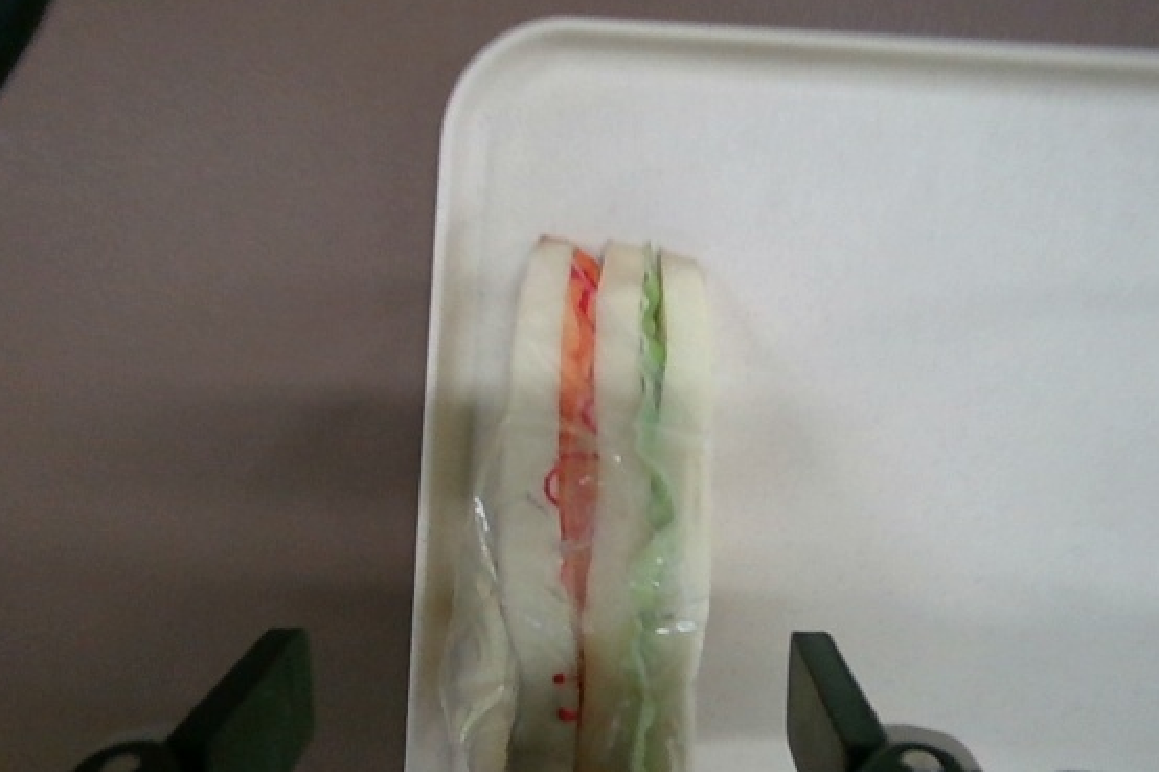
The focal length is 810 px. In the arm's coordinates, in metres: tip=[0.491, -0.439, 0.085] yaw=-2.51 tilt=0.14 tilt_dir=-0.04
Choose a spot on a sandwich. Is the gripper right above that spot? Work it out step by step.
Sandwich: at (591, 540)
Spot straight below the gripper: (570, 611)
Error right in the image ≈ 0.004 m
Error up in the image ≈ 0.013 m
Image right, in the arm's axes = (cos(yaw), sin(yaw)) = (cos(-2.51), sin(-2.51)) = (-0.807, -0.590)
Image up, in the arm's axes = (-sin(yaw), cos(yaw)) = (0.590, -0.807)
Move = error right · image right + error up · image up = 0.004 · (-0.807, -0.590) + 0.013 · (0.590, -0.807) = (0.004, -0.013) m
New position = tip + move = (0.491, -0.439) + (0.004, -0.013) = (0.495, -0.452) m
Length of the move = √(0.004² + (-0.013)²) = 0.014 m
Lined up (within 0.02 m)? 0.014 < 0.02, so yes
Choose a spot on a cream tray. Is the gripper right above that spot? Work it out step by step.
Cream tray: at (988, 289)
Spot straight below the gripper: (570, 611)
Error right in the image ≈ 0.108 m
Error up in the image ≈ 0.072 m
Image right, in the arm's axes = (cos(yaw), sin(yaw)) = (cos(-2.51), sin(-2.51)) = (-0.807, -0.590)
Image up, in the arm's axes = (-sin(yaw), cos(yaw)) = (0.590, -0.807)
Move = error right · image right + error up · image up = 0.108 · (-0.807, -0.590) + 0.072 · (0.590, -0.807) = (-0.045, -0.122) m
New position = tip + move = (0.491, -0.439) + (-0.045, -0.122) = (0.446, -0.561) m
Length of the move = √((-0.045)² + (-0.122)²) = 0.130 m
Lined up (within 0.02 m)? 0.130 ≥ 0.02, so no
